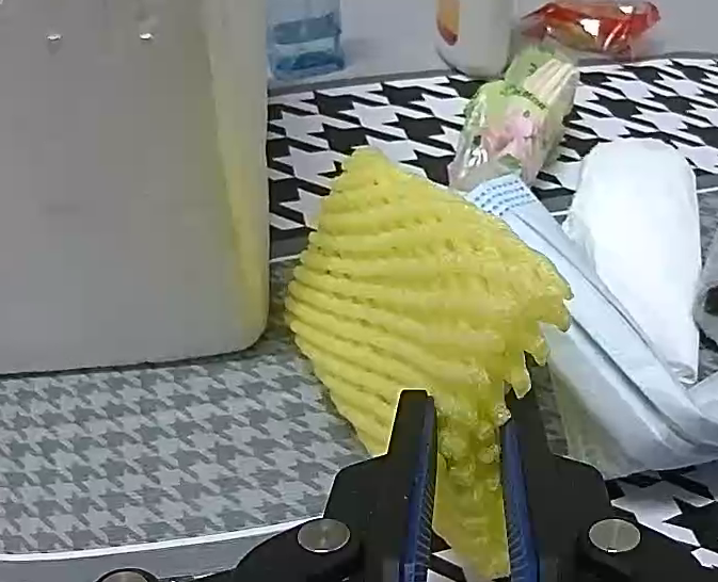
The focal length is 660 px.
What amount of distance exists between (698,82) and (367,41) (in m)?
0.202

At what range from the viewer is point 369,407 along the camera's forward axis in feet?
0.503

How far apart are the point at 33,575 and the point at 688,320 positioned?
0.215 meters

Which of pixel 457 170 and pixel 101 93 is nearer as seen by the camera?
pixel 101 93

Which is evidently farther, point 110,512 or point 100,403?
point 100,403

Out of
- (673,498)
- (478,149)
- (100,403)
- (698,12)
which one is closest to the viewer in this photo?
(673,498)

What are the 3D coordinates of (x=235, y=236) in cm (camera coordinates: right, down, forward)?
(-3.4, -1.4, 17.5)

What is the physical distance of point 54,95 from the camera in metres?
0.137

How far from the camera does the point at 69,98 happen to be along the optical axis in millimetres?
138

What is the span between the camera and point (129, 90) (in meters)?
0.139

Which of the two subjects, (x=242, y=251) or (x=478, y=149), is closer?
(x=242, y=251)

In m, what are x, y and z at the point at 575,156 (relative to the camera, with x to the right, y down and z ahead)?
(0.097, -0.061, 0.281)

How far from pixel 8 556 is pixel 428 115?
0.854 ft

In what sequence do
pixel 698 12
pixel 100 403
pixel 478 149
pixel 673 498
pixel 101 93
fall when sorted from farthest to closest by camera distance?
pixel 698 12 → pixel 478 149 → pixel 100 403 → pixel 673 498 → pixel 101 93

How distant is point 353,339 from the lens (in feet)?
0.520

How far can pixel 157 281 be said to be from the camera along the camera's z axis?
0.181 meters

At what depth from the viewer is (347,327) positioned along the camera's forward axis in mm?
161

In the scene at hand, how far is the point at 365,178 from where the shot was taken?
0.160 metres

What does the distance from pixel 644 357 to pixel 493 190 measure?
62mm

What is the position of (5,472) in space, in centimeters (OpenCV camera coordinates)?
(-11.1, 5.7, 17.8)

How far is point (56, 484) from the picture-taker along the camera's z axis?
176 mm

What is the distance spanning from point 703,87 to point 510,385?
298 mm

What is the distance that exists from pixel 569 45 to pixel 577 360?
0.934 feet
